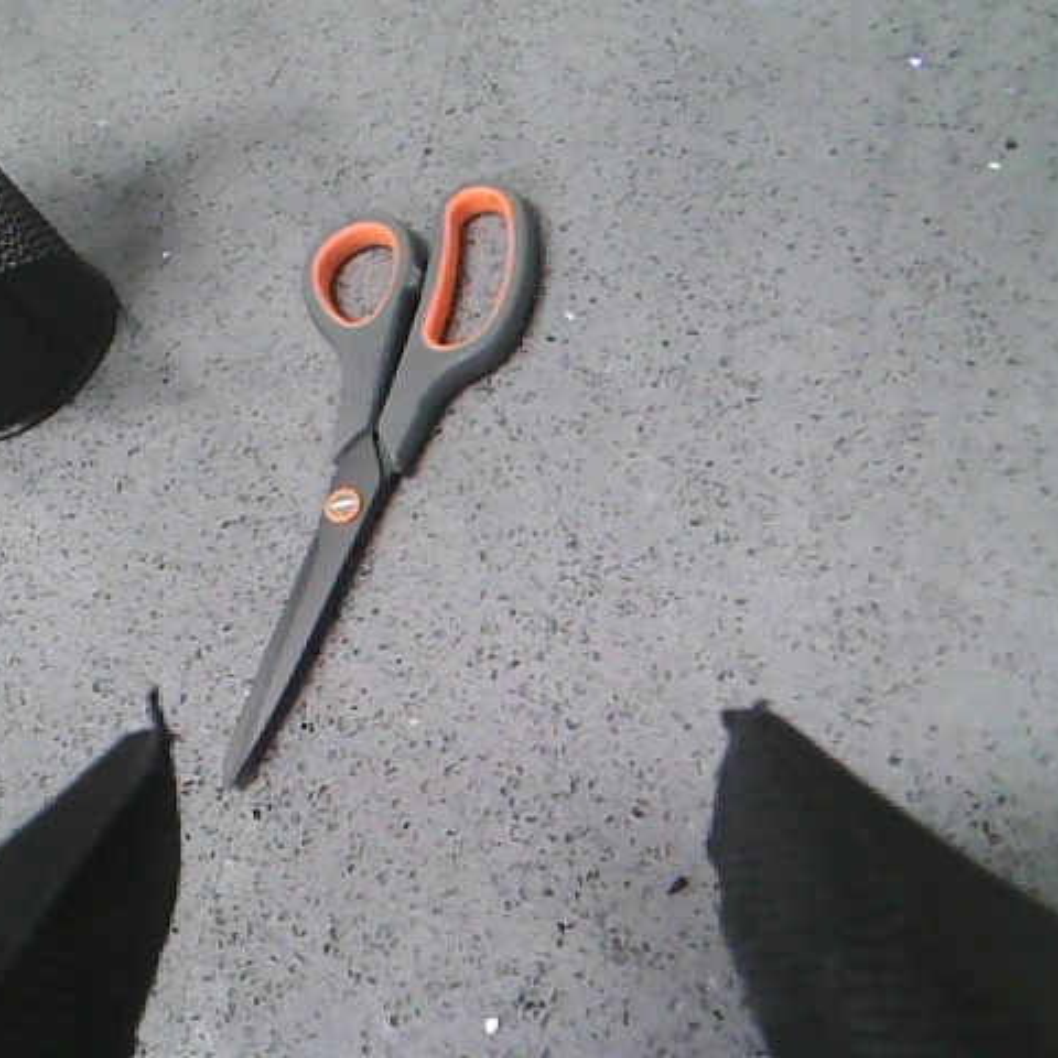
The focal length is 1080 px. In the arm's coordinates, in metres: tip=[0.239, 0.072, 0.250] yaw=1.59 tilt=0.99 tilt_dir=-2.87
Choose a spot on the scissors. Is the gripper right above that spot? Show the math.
Scissors: pixel (404, 362)
Where the gripper would land: (697, 994)
Error right in the picture ~ -0.057 m
Error up in the picture ~ 0.174 m
Picture right, in the arm's axes = (cos(yaw), sin(yaw)) = (cos(1.59), sin(1.59)) = (-0.019, 1.000)
Picture up, in the arm's axes = (-sin(yaw), cos(yaw)) = (-1.000, -0.019)
Move = error right * picture right + error up * picture up = -0.057 * (-0.019, 1.000) + 0.174 * (-1.000, -0.019) = (-0.173, -0.060) m
New position = tip + move = (0.239, 0.072) + (-0.173, -0.060) = (0.066, 0.012) m
Length of the move = sqrt((-0.173)**2 + (-0.060)**2) = 0.183 m
Lined up (within 0.02 m)? 0.183 >= 0.02, so no
